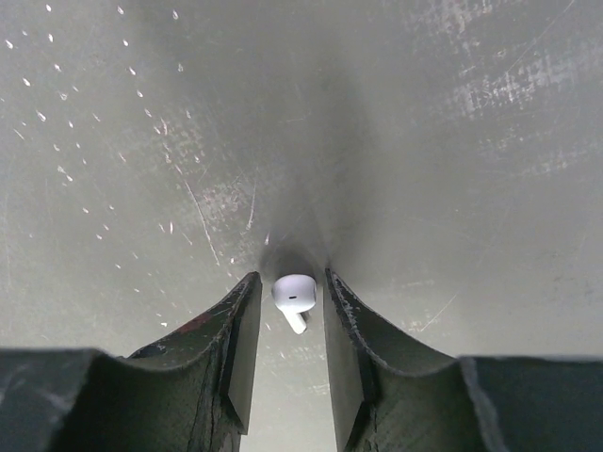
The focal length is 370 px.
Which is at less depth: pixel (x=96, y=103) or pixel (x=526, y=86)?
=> Pixel (x=526, y=86)
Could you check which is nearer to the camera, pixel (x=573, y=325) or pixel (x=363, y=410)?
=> Pixel (x=363, y=410)
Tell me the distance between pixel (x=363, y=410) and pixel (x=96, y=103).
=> 0.129 meters
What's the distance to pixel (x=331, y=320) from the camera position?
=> 0.116 meters
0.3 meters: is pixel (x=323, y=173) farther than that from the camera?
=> Nope
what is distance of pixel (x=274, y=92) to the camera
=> 0.118 meters
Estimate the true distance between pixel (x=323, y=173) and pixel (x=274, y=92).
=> 0.031 meters
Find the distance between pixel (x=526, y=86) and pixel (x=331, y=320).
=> 0.091 meters
